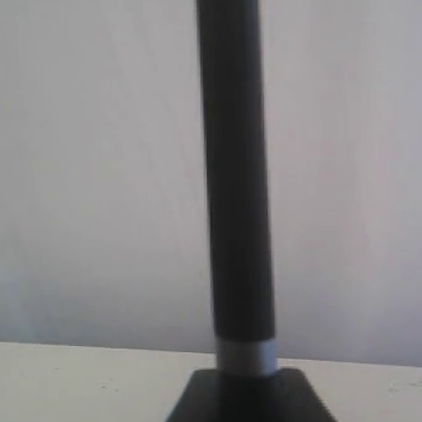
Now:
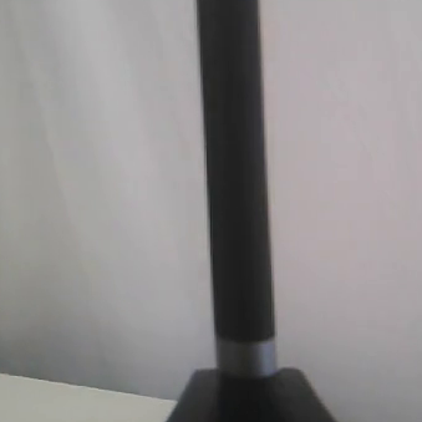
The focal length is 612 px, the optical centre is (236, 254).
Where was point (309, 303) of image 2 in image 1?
[87, 253]
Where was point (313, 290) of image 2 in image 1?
[88, 243]
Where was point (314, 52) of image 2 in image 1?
[51, 50]
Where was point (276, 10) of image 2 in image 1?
[16, 13]
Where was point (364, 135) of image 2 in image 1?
[101, 118]
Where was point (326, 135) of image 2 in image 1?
[74, 117]
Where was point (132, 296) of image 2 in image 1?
out of view
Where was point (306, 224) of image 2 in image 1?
[73, 190]
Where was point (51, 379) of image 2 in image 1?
out of view
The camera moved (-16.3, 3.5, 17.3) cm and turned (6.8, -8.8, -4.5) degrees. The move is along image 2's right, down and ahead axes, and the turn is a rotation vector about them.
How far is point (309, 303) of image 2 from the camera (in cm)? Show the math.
In image 1: (87, 253)
Lens distortion: small
Without the rotation = (87, 253) rotated by (-6.8, 8.8, 4.5) degrees = (181, 317)
Parallax in x = 181 - 309 = -128 px
Pixels from centre = 181 - 236 = -55 px
Depth = (focal length * move right - pixels from centre * move ahead) / parallax = (612 * (-16.3) - (-55) * 17.3) / (-128) = (-9975.6 - (-951.5)) / (-128) = -9024.1 / (-128) = 70.5 cm
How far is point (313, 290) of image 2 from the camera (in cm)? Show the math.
In image 1: (88, 243)
Lens distortion: small
Without the rotation = (88, 243) rotated by (-6.8, 8.8, 4.5) degrees = (183, 308)
Parallax in x = 183 - 313 = -130 px
Pixels from centre = 183 - 236 = -53 px
Depth = (focal length * move right - pixels from centre * move ahead) / parallax = (612 * (-16.3) - (-53) * 17.3) / (-130) = (-9975.6 - (-916.9)) / (-130) = -9058.7 / (-130) = 69.7 cm
